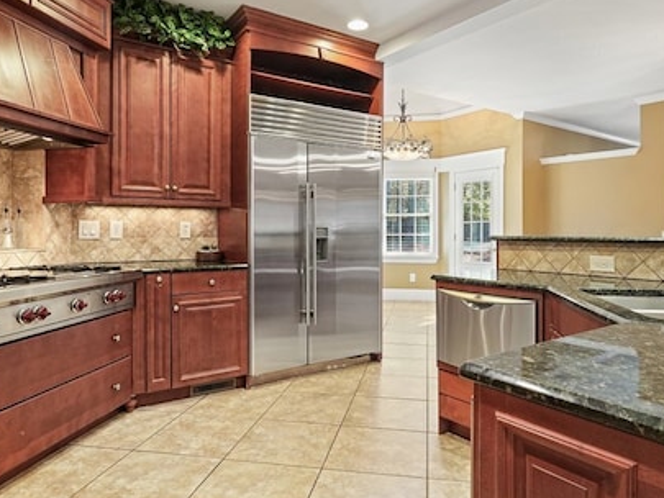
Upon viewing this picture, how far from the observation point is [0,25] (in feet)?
7.65

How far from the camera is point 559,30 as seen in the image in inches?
145

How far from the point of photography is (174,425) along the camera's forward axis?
2730 mm

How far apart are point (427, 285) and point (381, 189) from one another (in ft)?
12.2

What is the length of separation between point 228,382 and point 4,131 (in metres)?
2.04

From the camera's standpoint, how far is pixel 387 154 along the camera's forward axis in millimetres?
5717

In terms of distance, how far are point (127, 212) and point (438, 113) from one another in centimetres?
518

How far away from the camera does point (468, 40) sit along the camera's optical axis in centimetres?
392

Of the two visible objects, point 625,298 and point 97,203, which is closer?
point 625,298

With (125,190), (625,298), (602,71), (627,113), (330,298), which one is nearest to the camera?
(625,298)

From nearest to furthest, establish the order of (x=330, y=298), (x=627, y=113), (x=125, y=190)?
(x=125, y=190) < (x=330, y=298) < (x=627, y=113)

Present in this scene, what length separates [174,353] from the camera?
3031 millimetres

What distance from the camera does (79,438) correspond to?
258 cm

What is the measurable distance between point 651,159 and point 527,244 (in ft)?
12.6

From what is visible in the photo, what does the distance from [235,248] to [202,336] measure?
2.18ft

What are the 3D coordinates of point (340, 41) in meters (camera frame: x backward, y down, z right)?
(-3.66, -1.65, 0.07)

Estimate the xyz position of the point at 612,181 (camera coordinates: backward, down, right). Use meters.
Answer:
(-5.72, -0.85, 3.49)

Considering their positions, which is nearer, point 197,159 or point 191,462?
point 191,462

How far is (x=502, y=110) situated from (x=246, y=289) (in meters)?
4.62

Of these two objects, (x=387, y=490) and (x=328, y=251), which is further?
(x=328, y=251)

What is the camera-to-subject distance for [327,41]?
11.8 feet

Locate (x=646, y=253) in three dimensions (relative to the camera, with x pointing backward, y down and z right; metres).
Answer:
(-2.25, 0.02, 1.54)

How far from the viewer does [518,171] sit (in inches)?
247
